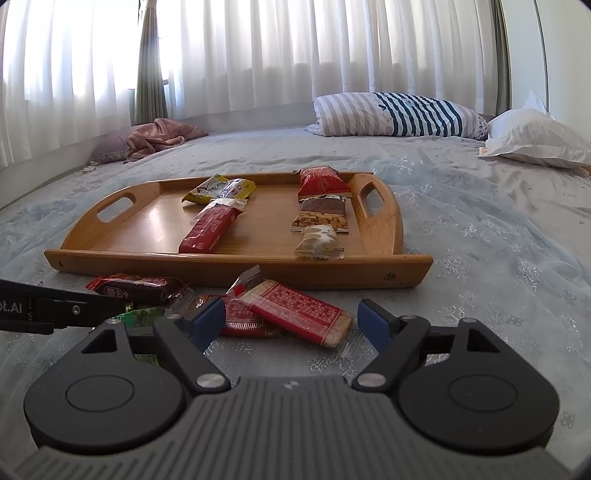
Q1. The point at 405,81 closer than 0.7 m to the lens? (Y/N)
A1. N.

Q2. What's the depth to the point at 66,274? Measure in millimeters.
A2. Around 219 mm.

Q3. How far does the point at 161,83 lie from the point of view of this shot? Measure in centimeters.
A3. 144.6 cm or so.

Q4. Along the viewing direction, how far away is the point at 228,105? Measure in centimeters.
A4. 158.0 cm from the camera.

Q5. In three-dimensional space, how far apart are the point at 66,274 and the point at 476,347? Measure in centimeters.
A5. Looks like 33.7 cm.

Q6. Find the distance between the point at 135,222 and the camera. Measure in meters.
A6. Roughly 0.318 m.

